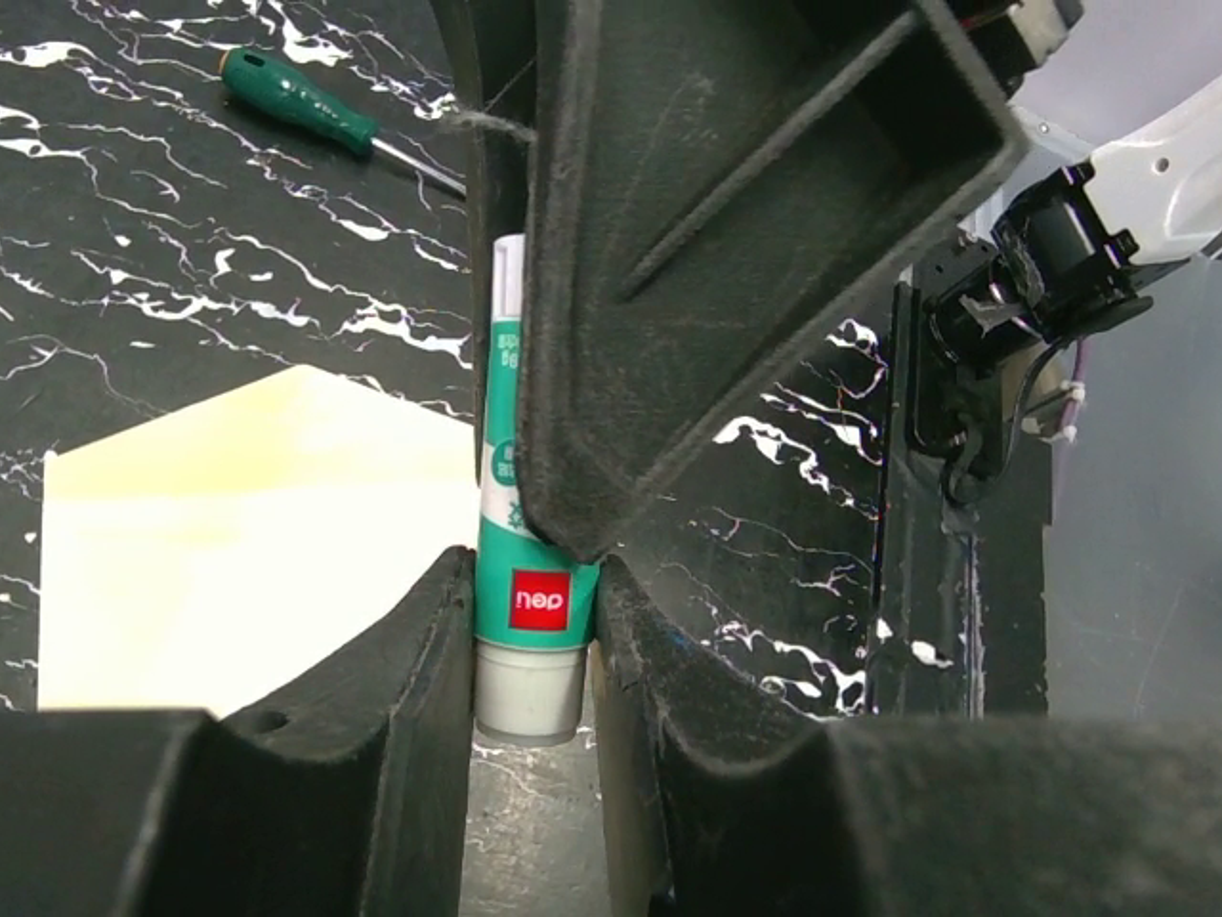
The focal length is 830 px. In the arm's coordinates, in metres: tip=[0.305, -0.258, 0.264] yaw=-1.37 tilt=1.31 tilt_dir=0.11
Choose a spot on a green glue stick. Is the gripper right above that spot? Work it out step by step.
Green glue stick: at (537, 660)
Spot straight below the gripper: (533, 564)
Gap right in the image ≈ -0.005 m
Gap up in the image ≈ -0.021 m
Image right, in the arm's axes = (cos(yaw), sin(yaw)) = (cos(-1.37), sin(-1.37)) = (0.199, -0.980)
Image up, in the arm's axes = (-sin(yaw), cos(yaw)) = (0.980, 0.199)
Move = gap right * image right + gap up * image up = -0.005 * (0.199, -0.980) + (-0.021) * (0.980, 0.199) = (-0.022, 0.001) m
Goal = tip + move = (0.305, -0.258) + (-0.022, 0.001) = (0.283, -0.257) m
Distance to move = sqrt((-0.022)^2 + 0.001^2) = 0.022 m
Lined up (within 0.02 m)? 0.022 >= 0.02, so no
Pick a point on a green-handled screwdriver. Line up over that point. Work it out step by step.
Green-handled screwdriver: at (325, 111)
Spot straight below the gripper: (533, 564)
Gap right in the image ≈ -0.050 m
Gap up in the image ≈ 0.318 m
Image right, in the arm's axes = (cos(yaw), sin(yaw)) = (cos(-1.37), sin(-1.37)) = (0.199, -0.980)
Image up, in the arm's axes = (-sin(yaw), cos(yaw)) = (0.980, 0.199)
Move = gap right * image right + gap up * image up = -0.050 * (0.199, -0.980) + 0.318 * (0.980, 0.199) = (0.302, 0.112) m
Goal = tip + move = (0.305, -0.258) + (0.302, 0.112) = (0.607, -0.146) m
Distance to move = sqrt(0.302^2 + 0.112^2) = 0.322 m
Already lined up (within 0.02 m)? 0.322 >= 0.02, so no
